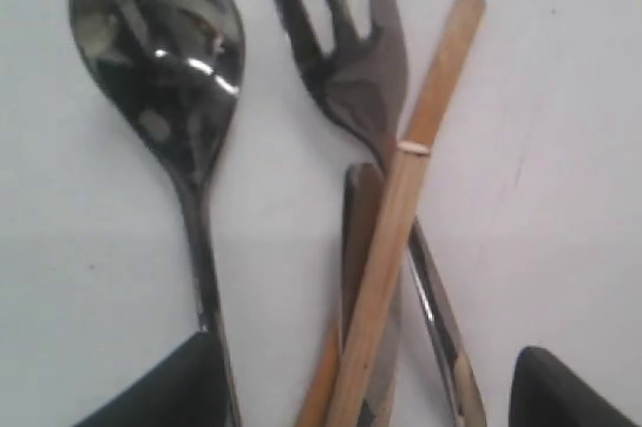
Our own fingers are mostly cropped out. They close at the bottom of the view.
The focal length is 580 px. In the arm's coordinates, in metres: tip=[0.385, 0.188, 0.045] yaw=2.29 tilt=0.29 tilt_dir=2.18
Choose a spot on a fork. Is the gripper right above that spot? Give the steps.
Fork: at (355, 71)
Going straight down, the gripper lands at: (336, 334)
Offset right in the image ≈ 0.006 m
Offset up in the image ≈ 0.064 m
Image right, in the arm's axes = (cos(yaw), sin(yaw)) = (cos(2.29), sin(2.29)) = (-0.659, 0.752)
Image up, in the arm's axes = (-sin(yaw), cos(yaw)) = (-0.752, -0.659)
Move = offset right * image right + offset up * image up = 0.006 * (-0.659, 0.752) + 0.064 * (-0.752, -0.659) = (-0.052, -0.038) m
Target = tip + move = (0.385, 0.188) + (-0.052, -0.038) = (0.333, 0.150) m
Distance to move = sqrt((-0.052)^2 + (-0.038)^2) = 0.064 m
Lined up (within 0.02 m)? 0.064 >= 0.02, so no
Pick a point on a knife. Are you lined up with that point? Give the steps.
Knife: at (362, 224)
Going straight down, the gripper lands at: (336, 334)
Offset right in the image ≈ 0.006 m
Offset up in the image ≈ 0.029 m
Image right, in the arm's axes = (cos(yaw), sin(yaw)) = (cos(2.29), sin(2.29)) = (-0.659, 0.752)
Image up, in the arm's axes = (-sin(yaw), cos(yaw)) = (-0.752, -0.659)
Move = offset right * image right + offset up * image up = 0.006 * (-0.659, 0.752) + 0.029 * (-0.752, -0.659) = (-0.026, -0.015) m
Target = tip + move = (0.385, 0.188) + (-0.026, -0.015) = (0.359, 0.173) m
Distance to move = sqrt((-0.026)^2 + (-0.015)^2) = 0.030 m
Lined up (within 0.02 m)? 0.030 >= 0.02, so no
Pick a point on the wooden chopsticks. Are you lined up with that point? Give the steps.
Wooden chopsticks: at (390, 261)
Going straight down, the gripper lands at: (336, 334)
Offset right in the image ≈ 0.012 m
Offset up in the image ≈ 0.021 m
Image right, in the arm's axes = (cos(yaw), sin(yaw)) = (cos(2.29), sin(2.29)) = (-0.659, 0.752)
Image up, in the arm's axes = (-sin(yaw), cos(yaw)) = (-0.752, -0.659)
Move = offset right * image right + offset up * image up = 0.012 * (-0.659, 0.752) + 0.021 * (-0.752, -0.659) = (-0.024, -0.005) m
Target = tip + move = (0.385, 0.188) + (-0.024, -0.005) = (0.361, 0.183) m
Distance to move = sqrt((-0.024)^2 + (-0.005)^2) = 0.025 m
Lined up (within 0.02 m)? 0.025 >= 0.02, so no
